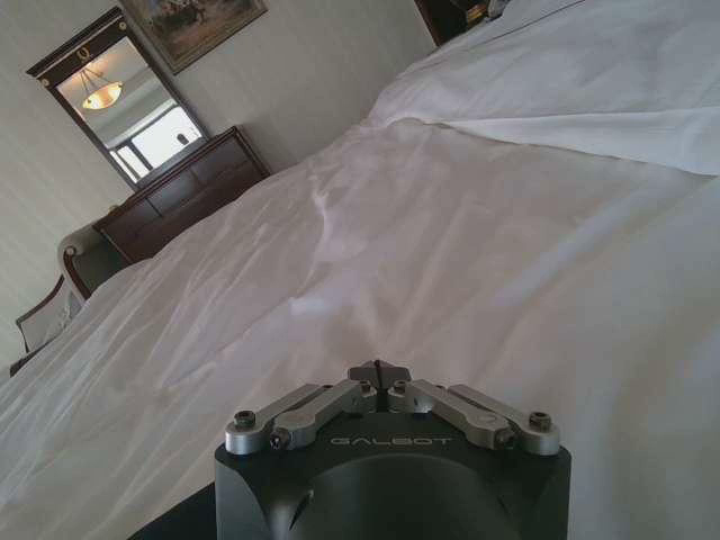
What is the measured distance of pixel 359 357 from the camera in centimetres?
30.8

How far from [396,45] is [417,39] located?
0.550 ft

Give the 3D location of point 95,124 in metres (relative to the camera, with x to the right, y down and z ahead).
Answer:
(-1.822, -1.051, 3.064)

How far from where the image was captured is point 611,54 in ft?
1.21

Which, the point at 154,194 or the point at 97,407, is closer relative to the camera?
the point at 97,407

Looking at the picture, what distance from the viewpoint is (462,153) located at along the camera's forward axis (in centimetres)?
52.3

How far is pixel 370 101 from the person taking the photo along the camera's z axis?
3.35 metres

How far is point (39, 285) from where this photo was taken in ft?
11.06

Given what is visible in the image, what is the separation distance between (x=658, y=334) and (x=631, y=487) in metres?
0.07

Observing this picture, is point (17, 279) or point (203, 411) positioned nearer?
point (203, 411)

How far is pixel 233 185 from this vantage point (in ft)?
9.59

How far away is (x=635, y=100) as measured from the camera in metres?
0.30

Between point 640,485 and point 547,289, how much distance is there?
117mm

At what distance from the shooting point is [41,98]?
2.98 meters

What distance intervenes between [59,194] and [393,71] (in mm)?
2628

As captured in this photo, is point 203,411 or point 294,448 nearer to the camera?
point 294,448

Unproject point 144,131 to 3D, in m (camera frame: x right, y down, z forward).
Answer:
(-1.507, -1.026, 3.138)

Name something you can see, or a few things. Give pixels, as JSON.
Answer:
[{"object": "clothes", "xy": [181, 516]}]
